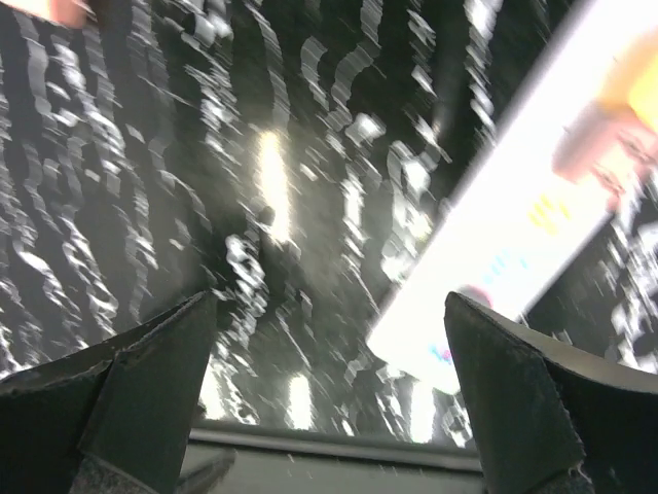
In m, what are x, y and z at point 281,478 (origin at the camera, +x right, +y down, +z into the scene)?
(-0.057, 0.247, 0.436)

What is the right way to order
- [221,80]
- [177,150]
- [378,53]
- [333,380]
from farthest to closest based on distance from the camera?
[333,380] → [177,150] → [221,80] → [378,53]

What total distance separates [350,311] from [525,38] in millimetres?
233

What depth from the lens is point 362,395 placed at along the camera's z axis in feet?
1.235

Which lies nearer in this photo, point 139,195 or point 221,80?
point 221,80

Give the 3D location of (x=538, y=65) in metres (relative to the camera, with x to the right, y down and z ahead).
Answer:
(0.130, -0.118, 0.252)

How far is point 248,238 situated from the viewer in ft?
1.102

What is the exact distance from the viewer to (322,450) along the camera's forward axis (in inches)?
16.30

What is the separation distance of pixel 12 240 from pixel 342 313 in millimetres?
324

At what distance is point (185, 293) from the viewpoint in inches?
14.53

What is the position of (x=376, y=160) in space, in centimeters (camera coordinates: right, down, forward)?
(3.2, -6.6, 29.3)

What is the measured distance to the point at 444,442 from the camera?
1.248 feet

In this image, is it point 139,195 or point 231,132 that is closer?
point 231,132

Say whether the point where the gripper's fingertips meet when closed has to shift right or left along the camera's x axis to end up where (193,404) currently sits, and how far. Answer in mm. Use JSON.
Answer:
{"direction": "left", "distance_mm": 42}

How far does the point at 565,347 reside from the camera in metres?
0.095

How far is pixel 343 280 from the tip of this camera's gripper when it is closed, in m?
0.186

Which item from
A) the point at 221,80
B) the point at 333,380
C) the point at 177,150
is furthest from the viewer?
the point at 333,380

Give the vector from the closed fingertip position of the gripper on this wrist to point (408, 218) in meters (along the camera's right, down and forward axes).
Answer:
(0.059, -0.044, 0.156)

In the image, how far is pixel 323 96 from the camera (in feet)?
0.929

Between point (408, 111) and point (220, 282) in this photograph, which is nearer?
point (408, 111)

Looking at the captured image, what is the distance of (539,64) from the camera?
25.1cm

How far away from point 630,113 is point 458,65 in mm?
109

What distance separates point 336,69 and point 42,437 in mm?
267

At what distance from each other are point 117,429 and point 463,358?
3.91 inches

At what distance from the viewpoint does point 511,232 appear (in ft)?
0.867

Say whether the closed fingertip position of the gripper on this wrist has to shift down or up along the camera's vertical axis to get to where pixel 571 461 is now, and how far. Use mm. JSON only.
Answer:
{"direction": "down", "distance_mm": 18}

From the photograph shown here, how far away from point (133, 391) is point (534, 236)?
0.251 metres
